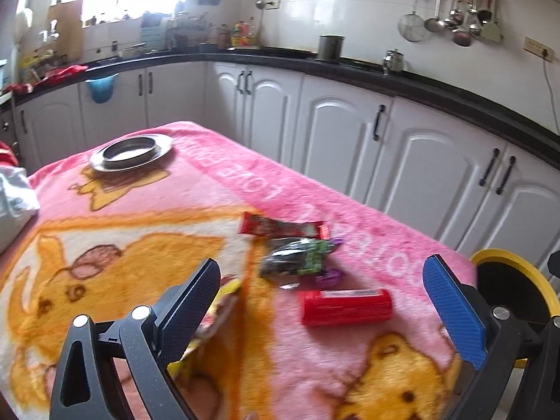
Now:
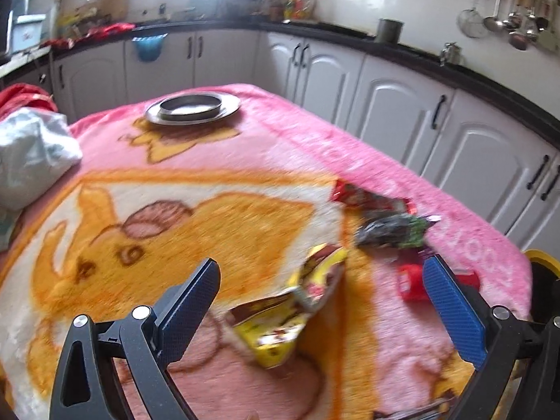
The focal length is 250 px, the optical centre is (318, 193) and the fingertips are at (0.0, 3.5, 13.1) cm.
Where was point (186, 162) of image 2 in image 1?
[121, 207]
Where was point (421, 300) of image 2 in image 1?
[320, 326]
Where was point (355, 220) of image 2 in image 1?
[262, 249]
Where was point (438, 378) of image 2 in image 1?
[342, 401]
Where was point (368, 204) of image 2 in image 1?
[275, 233]
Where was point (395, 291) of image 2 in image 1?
[296, 317]
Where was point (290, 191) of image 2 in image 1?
[204, 227]
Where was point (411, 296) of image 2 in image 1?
[309, 322]
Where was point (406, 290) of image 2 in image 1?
[304, 316]
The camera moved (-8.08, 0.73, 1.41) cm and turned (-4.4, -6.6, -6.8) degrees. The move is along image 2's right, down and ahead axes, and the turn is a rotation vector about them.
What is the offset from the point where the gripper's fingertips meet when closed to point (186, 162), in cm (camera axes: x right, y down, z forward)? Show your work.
Match in image 1: (121, 207)
Lens distortion: too large to triangulate
Estimated depth ≈ 30.4 cm
Right of the camera ≈ -17.9 cm
Down from the camera ≈ -4.2 cm
Offset = (right, down, depth) − fingertips = (-17.9, -4.2, 30.4) − (0.0, 3.5, 13.1) = (-17.9, -7.7, 17.3) cm
Between the fingers? no
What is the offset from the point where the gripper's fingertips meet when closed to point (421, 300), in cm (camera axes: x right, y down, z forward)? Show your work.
Match in image 1: (320, 326)
Lens distortion: too large to triangulate
Estimated depth ≈ 20.8 cm
Right of the camera ≈ 9.8 cm
Down from the camera ≈ 10.2 cm
Offset = (right, down, depth) − fingertips = (9.8, 10.2, 20.8) − (0.0, 3.5, 13.1) = (9.8, 6.7, 7.7) cm
Between the fingers? no
